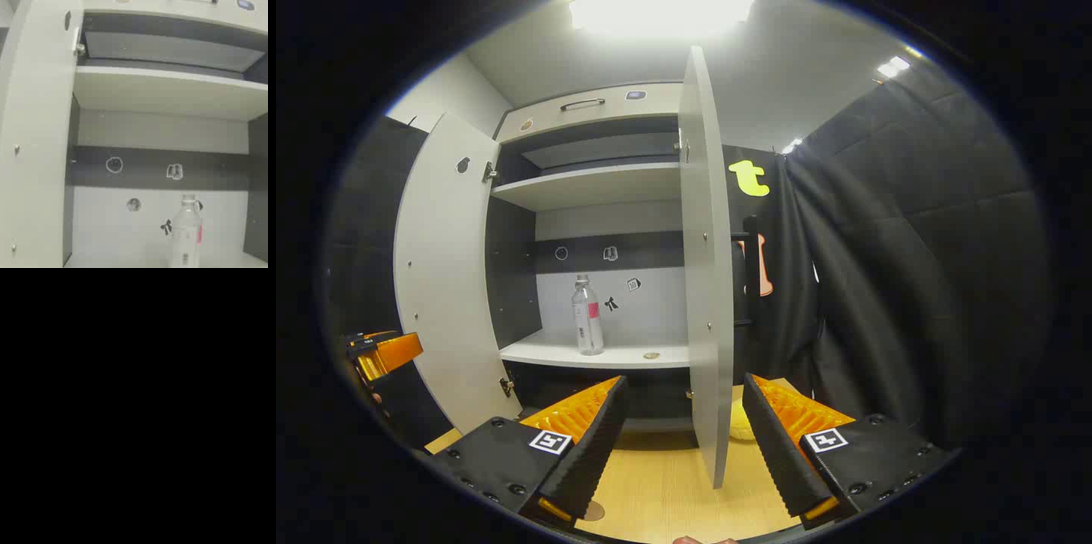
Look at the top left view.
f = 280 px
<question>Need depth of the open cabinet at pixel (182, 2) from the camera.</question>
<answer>57.9 centimetres, roughly.</answer>
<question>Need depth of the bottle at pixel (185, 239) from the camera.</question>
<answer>48.5 centimetres, roughly.</answer>
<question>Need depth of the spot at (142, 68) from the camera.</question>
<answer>81.6 centimetres, roughly.</answer>
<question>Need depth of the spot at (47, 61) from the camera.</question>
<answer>32.5 centimetres, roughly.</answer>
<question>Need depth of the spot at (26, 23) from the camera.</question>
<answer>23.8 centimetres, roughly.</answer>
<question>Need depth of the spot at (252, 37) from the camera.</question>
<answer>60.4 centimetres, roughly.</answer>
